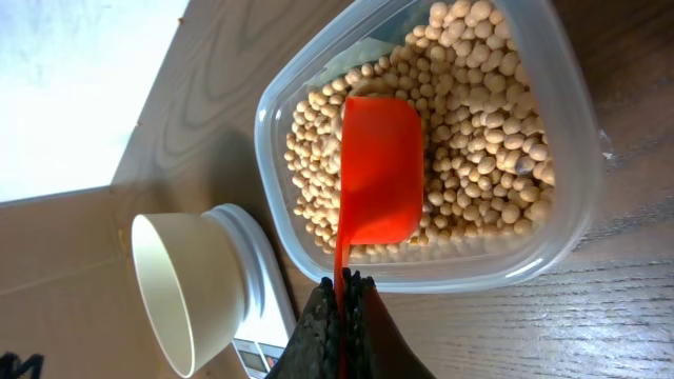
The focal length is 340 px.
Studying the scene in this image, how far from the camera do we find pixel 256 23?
30.8 cm

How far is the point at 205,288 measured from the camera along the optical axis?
298 mm

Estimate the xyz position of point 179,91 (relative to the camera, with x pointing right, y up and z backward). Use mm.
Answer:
(-213, 133, -470)

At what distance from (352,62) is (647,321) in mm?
170

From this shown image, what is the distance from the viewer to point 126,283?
99.2 centimetres

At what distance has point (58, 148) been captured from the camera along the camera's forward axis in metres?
0.67

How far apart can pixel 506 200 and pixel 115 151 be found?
2.820ft

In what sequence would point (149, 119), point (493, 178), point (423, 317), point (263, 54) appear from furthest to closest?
1. point (149, 119)
2. point (263, 54)
3. point (423, 317)
4. point (493, 178)

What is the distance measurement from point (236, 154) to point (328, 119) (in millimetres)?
228

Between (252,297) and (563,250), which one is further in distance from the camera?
(252,297)

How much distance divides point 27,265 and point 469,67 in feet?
3.72

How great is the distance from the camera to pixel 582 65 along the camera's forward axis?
0.471 feet

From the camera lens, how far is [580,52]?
0.471 feet

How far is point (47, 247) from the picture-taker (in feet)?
2.94

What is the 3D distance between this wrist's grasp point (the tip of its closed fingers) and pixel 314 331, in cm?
2.8

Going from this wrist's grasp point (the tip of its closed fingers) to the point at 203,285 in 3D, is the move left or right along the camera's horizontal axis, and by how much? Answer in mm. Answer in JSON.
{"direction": "left", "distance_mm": 113}

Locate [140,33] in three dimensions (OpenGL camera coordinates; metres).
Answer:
(-0.242, 0.193, -0.424)

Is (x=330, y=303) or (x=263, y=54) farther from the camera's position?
(x=263, y=54)

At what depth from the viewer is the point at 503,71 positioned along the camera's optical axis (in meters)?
0.12

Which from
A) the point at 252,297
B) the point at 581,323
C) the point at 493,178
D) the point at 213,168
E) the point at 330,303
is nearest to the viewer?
the point at 330,303

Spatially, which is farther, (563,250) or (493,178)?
(493,178)

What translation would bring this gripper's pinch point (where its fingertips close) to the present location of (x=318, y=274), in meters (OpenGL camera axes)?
(-0.008, -0.013, -0.094)

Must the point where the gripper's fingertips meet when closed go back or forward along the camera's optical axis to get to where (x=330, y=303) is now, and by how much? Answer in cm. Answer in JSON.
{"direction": "back", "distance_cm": 1.7}

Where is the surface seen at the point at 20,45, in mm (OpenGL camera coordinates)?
(-351, 159, -380)

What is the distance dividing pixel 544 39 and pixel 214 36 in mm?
357

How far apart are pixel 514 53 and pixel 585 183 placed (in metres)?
0.05

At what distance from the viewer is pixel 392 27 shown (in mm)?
140
